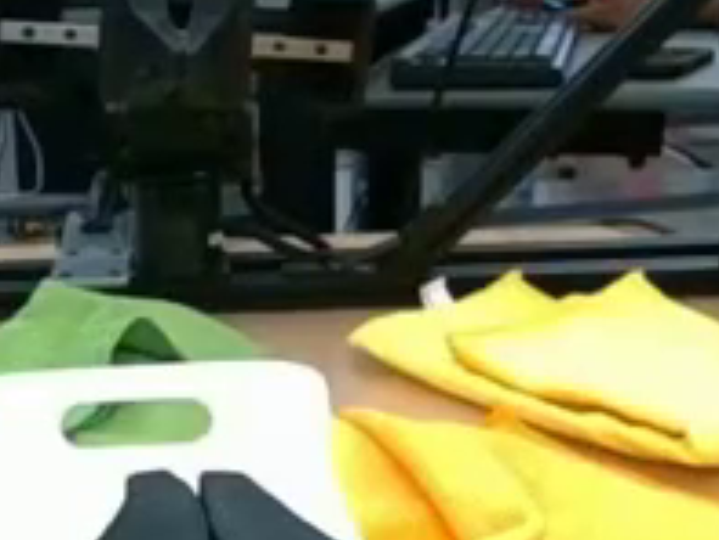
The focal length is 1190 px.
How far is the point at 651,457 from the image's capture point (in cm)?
55.8

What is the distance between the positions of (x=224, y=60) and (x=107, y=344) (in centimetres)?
15.4

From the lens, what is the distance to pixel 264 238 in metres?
0.84

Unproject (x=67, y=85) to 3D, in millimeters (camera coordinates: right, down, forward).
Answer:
(-148, -94, 589)

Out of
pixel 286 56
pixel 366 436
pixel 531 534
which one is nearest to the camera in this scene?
pixel 531 534

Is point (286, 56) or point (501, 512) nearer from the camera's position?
point (501, 512)

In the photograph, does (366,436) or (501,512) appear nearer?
(501,512)

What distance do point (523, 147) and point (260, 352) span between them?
8.96 inches

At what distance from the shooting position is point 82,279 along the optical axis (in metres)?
0.76

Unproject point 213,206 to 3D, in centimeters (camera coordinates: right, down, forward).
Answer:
(-9.5, -4.1, 76.0)

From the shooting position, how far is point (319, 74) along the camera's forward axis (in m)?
0.61

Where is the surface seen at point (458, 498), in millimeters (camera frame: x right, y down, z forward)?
(35, 85, 455)

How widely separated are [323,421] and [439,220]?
363 mm

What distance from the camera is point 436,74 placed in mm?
1189

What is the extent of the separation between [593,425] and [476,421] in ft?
0.20

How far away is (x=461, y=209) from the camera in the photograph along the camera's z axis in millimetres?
792

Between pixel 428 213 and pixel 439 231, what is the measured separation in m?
0.01

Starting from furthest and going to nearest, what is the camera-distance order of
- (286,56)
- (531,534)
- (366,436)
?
(286,56) > (366,436) > (531,534)

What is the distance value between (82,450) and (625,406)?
0.26 metres

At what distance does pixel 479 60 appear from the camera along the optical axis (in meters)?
1.20

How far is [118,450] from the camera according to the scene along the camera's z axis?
44.5 centimetres

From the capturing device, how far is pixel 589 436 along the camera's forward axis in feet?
1.88
